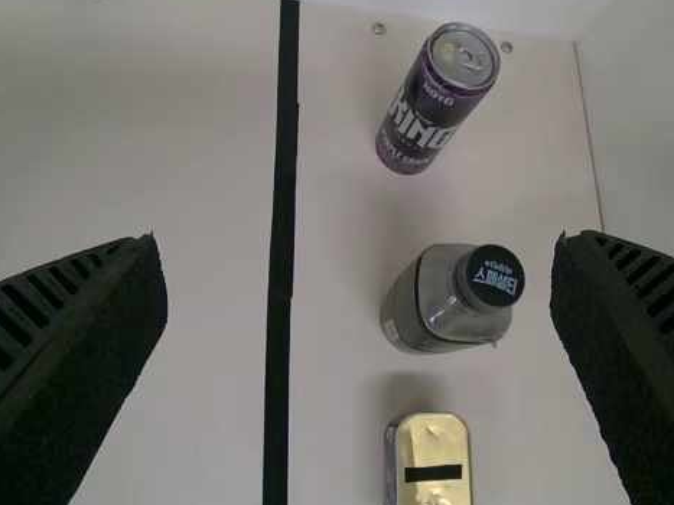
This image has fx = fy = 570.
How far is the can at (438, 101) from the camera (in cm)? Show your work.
Physical size ≈ 5.2 cm
Opposite edges: (404, 82), (465, 116)
Apparent size = √((465 − 404)² + (116 − 82)²) = 70 px
Distance = focal length × physical size ÷ apparent size = 570 × 5.2 ÷ 70 = 42.3 cm
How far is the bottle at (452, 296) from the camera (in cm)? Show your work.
Physical size ≈ 6.9 cm
Opposite edges: (452, 244), (452, 349)
Apparent size = 349 − 244 = 105 px
Distance = focal length × physical size ÷ apparent size = 570 × 6.9 ÷ 105 = 37.5 cm
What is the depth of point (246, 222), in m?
0.469
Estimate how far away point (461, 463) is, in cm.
40.9
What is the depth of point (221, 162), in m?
0.481
